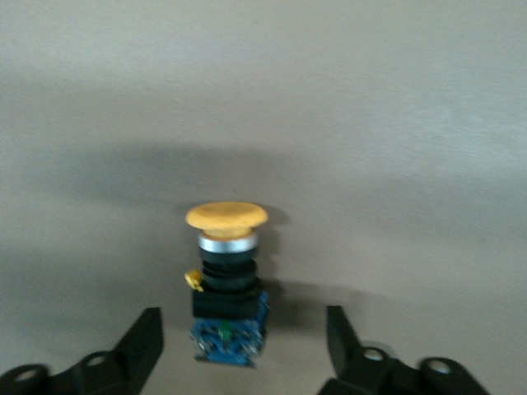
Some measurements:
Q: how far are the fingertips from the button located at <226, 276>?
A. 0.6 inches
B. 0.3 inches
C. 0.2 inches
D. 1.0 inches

D

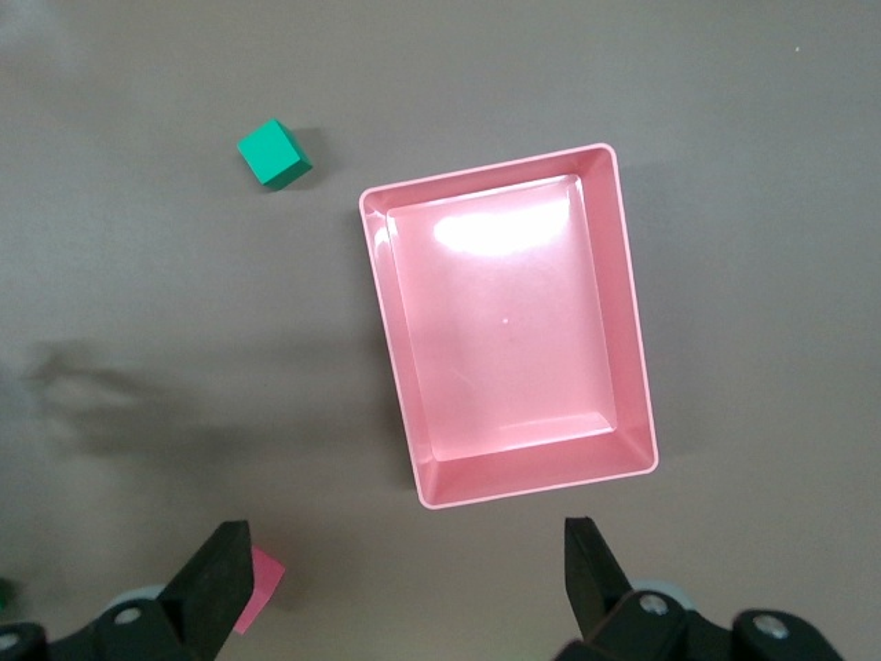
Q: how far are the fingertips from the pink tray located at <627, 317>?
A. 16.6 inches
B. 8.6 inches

A

